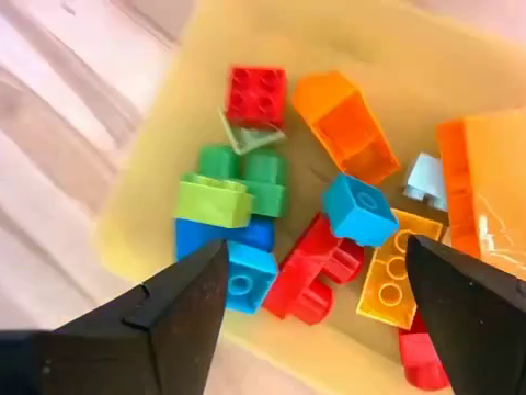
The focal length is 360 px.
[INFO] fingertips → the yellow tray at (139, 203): 194 millimeters
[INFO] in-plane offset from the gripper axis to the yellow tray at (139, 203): left 122 millimeters; down 40 millimeters
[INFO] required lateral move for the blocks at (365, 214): right
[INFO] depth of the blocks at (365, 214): 187 millimeters
